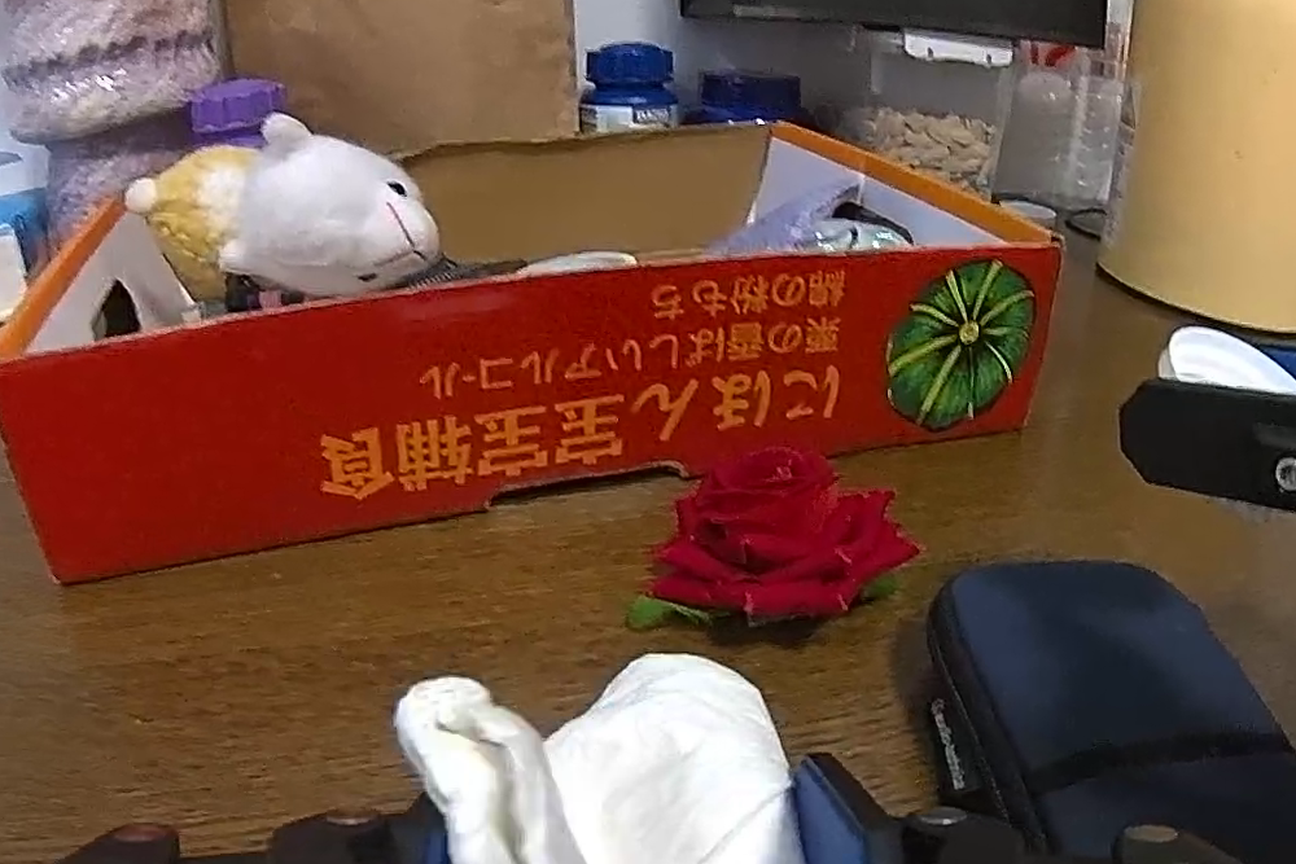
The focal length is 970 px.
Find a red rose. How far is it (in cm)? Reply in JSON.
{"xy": [767, 540], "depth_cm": 21.6}
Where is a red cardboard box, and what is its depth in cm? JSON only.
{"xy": [176, 441], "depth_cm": 23.2}
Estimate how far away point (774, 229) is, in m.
0.378
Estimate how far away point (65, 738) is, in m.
0.195
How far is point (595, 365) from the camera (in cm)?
26.1
